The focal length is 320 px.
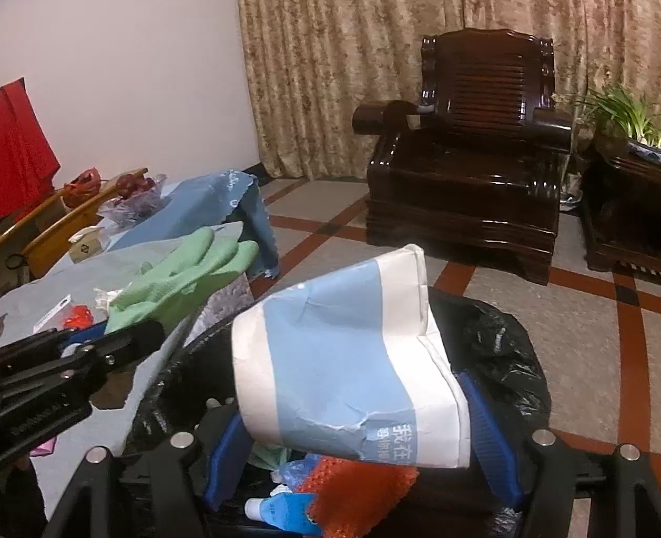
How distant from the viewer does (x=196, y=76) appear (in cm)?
196.8

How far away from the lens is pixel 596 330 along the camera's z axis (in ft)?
2.542

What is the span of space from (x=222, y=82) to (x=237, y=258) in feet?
8.535

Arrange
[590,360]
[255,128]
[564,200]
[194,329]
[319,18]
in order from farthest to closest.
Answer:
[255,128], [319,18], [564,200], [590,360], [194,329]

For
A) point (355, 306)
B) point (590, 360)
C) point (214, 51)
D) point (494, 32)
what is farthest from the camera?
point (214, 51)

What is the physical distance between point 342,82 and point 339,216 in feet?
3.284

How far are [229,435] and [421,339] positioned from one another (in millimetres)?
73

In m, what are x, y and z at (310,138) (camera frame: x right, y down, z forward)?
(-0.167, -0.996, 2.326)

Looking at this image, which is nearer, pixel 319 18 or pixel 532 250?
pixel 532 250

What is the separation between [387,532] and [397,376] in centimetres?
20.1

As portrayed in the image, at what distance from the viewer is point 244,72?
2.311 meters

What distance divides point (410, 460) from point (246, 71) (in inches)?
114.62

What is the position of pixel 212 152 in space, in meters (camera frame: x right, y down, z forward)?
(-0.934, -0.910, 2.292)

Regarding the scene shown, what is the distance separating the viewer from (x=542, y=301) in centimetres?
94.9

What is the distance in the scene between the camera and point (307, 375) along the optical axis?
0.309ft

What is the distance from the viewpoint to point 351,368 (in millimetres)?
99

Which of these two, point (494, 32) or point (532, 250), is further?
point (494, 32)

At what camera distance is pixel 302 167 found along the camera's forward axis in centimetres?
252.2

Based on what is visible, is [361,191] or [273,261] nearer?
[273,261]

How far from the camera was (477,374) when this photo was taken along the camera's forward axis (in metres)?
0.216

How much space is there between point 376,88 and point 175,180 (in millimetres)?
1518

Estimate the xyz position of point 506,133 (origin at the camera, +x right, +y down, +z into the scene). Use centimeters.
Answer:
(83.7, -68.0, 130.7)

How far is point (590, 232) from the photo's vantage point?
107.0cm
